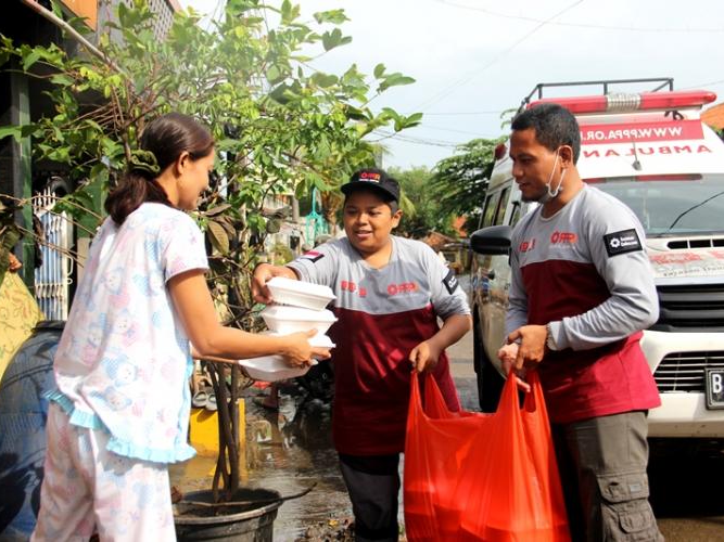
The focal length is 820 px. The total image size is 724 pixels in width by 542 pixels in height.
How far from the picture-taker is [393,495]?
334 centimetres

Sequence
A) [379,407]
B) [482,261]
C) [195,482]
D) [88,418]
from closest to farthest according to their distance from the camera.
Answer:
[88,418] < [379,407] < [195,482] < [482,261]

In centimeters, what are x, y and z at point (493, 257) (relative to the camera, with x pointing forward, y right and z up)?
(661, 106, 11)

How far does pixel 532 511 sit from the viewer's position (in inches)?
106

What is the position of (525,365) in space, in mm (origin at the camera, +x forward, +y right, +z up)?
(2795, 558, -323)

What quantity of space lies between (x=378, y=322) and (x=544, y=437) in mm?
858

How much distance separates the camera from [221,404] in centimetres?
365

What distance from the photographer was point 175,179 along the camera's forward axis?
8.13 feet

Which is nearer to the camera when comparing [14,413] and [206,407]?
[14,413]

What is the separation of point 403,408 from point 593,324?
0.98 meters

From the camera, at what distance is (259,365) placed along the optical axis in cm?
279

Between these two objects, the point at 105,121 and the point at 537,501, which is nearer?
the point at 537,501

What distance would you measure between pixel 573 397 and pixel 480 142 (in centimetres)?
2860

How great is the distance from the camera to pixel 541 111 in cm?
293

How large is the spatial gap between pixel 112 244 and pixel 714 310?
3.23 metres

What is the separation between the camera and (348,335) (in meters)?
3.33

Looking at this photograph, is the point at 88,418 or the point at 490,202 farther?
the point at 490,202

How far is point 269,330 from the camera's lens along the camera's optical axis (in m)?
3.03

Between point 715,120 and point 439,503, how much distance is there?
28.2m

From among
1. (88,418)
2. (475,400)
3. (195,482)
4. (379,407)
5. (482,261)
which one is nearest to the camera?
(88,418)

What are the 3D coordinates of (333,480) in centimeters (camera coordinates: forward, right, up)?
(575, -20, -146)

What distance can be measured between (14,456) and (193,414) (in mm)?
2571

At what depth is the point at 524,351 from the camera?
2723 mm
